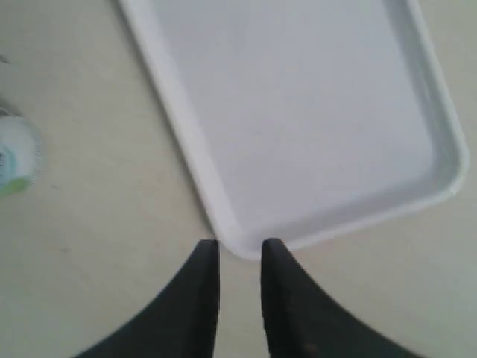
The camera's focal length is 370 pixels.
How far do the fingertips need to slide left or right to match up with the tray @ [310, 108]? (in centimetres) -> right 5.7 centimetres
